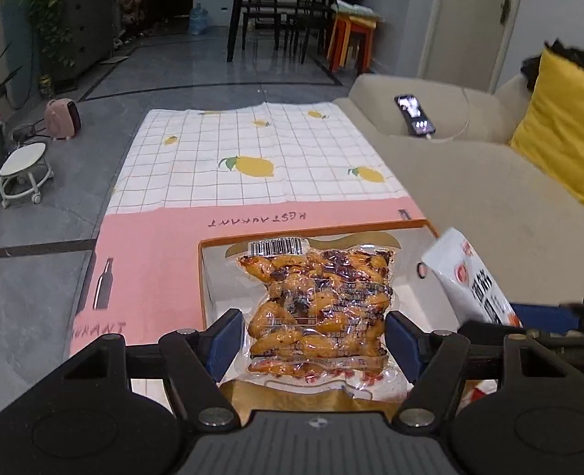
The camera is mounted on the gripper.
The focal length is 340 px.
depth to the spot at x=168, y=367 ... 3.2 inches
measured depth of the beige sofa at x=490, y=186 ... 29.0 inches
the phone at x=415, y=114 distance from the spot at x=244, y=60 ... 99.9 inches
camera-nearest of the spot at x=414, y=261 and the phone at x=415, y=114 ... the spot at x=414, y=261
